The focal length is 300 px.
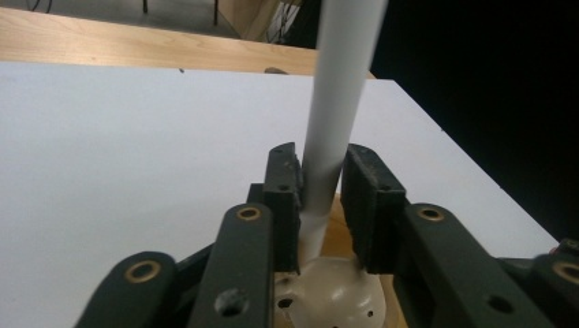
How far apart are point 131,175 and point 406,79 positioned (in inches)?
45.21

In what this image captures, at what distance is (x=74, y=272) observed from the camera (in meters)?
0.138

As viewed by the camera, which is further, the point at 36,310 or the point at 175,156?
the point at 175,156

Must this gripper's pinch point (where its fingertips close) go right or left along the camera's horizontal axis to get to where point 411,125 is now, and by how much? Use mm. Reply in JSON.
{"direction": "right", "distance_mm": 174}

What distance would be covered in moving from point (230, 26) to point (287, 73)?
5.694 feet

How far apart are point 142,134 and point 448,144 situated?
43.0 centimetres

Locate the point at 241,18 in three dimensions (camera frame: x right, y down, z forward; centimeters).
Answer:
(-28.6, -88.1, 179.2)

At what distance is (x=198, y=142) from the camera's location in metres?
0.228

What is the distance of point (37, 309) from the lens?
0.407 feet

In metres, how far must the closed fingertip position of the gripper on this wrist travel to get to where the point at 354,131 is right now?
0.256

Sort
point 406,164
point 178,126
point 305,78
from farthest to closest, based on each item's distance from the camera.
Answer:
point 305,78
point 406,164
point 178,126

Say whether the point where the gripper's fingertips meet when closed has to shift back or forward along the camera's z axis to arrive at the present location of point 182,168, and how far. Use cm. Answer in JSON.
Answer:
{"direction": "forward", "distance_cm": 9.3}

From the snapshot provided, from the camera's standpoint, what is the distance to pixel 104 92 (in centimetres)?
21.8

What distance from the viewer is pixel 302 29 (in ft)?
4.660

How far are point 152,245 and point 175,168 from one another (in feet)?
0.190

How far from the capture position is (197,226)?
0.182 m

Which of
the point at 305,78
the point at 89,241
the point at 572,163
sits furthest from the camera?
the point at 572,163

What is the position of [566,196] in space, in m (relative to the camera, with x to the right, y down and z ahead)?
(0.790, 0.093, 0.834)

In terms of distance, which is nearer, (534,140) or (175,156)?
(175,156)

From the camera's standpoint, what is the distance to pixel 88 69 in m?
0.225

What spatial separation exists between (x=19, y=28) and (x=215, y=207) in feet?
0.762

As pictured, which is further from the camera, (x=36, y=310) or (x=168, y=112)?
(x=168, y=112)

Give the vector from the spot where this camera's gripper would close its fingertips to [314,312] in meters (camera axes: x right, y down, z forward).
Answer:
(-0.005, 0.027, -0.046)

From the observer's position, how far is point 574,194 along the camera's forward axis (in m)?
0.821

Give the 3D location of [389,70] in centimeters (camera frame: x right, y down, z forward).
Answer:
(40.7, -37.2, 117.9)

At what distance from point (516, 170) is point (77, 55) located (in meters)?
1.117

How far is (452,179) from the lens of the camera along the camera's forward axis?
0.387m
